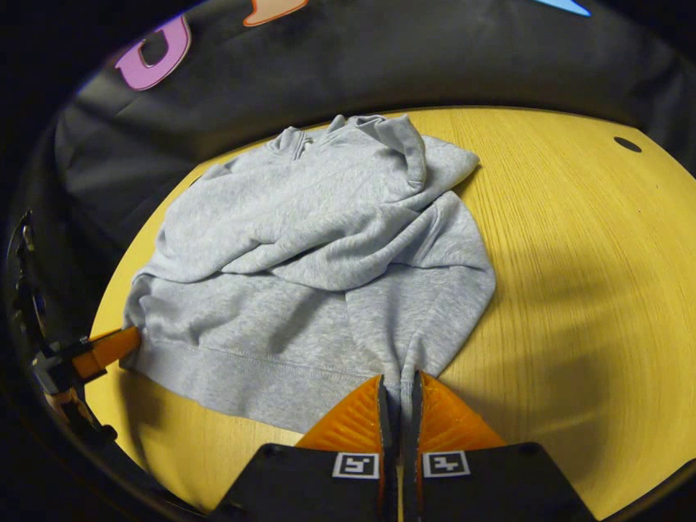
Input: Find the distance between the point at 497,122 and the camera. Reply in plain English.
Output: I'd say 316 mm.
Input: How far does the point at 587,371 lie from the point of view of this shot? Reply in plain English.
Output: About 96 mm from the camera.
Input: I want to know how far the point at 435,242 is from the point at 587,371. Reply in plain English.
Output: Best guess: 150 mm.
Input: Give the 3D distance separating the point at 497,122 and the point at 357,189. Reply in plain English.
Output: About 300 mm.
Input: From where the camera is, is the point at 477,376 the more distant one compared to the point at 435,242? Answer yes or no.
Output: No
